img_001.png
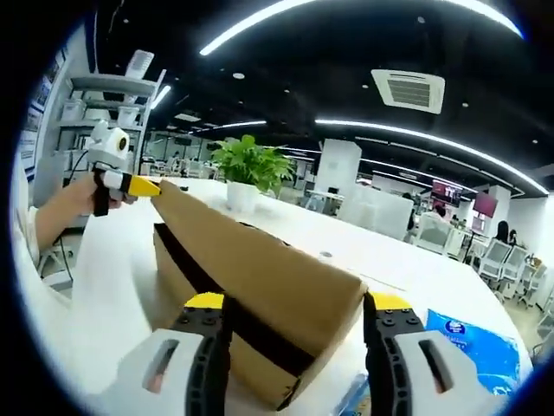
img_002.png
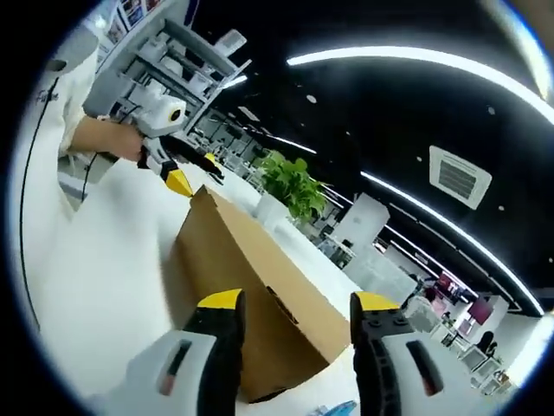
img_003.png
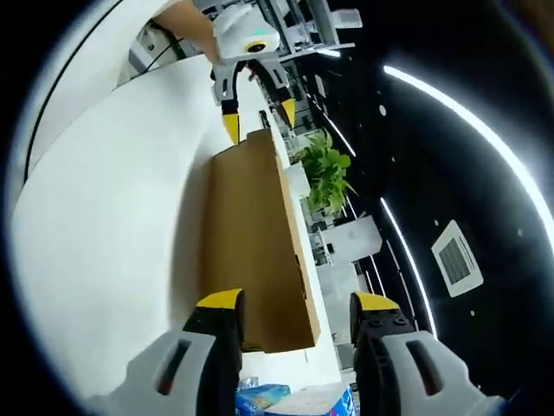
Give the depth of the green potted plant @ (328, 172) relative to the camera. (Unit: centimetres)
75.0 centimeters
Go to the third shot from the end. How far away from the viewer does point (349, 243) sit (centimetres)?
67.4 centimeters
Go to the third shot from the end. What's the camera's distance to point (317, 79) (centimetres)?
234.7 centimeters
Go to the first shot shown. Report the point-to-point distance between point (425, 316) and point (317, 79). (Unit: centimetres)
313.4 centimeters
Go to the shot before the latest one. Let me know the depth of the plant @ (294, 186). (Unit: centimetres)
76.3 centimeters
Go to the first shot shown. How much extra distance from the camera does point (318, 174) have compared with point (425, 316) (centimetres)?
524.0 centimeters
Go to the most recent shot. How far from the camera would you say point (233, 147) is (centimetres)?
28.2 centimeters
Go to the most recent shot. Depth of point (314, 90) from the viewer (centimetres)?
488.3 centimeters
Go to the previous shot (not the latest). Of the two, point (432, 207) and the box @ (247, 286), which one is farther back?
point (432, 207)
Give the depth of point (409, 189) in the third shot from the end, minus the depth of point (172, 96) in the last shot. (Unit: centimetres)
447.0 centimeters
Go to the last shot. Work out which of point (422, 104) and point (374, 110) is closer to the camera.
point (422, 104)
